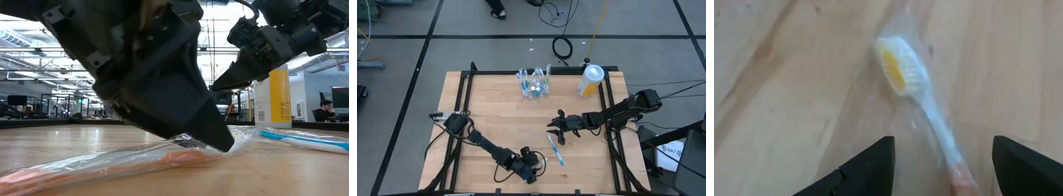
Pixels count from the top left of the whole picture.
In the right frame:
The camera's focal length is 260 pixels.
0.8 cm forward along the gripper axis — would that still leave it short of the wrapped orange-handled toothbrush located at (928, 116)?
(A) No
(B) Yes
(B)
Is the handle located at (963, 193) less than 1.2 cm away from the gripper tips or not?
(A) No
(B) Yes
(A)
